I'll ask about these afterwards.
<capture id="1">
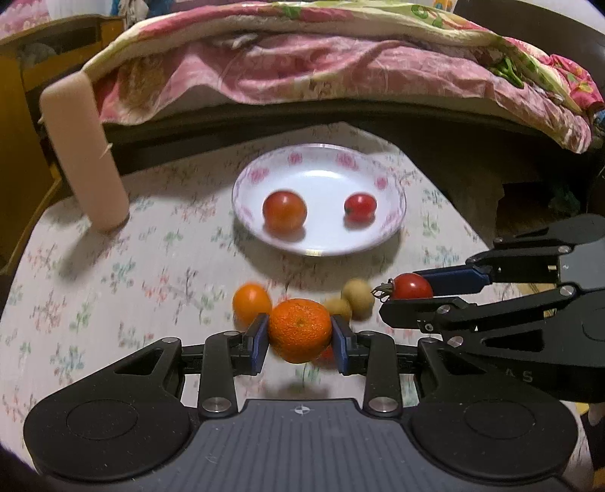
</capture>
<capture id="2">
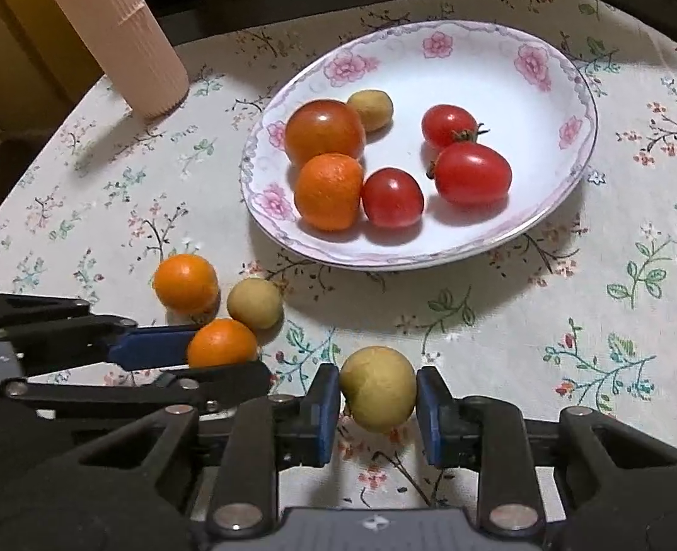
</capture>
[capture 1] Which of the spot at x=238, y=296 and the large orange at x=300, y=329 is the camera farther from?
The spot at x=238, y=296

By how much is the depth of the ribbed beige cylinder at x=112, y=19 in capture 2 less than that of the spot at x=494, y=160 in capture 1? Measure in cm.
23.2 centimeters

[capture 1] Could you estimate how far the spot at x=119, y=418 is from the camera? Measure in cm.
4.5 centimeters

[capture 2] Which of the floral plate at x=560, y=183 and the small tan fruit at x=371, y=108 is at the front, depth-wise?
The floral plate

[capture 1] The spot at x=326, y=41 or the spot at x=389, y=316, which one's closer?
The spot at x=389, y=316

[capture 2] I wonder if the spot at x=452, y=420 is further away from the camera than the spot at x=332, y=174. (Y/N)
N

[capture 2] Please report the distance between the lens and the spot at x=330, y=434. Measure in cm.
10.6 centimeters

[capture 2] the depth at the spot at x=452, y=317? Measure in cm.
18.9 centimeters

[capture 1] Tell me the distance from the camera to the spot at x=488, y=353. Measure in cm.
8.4 centimeters

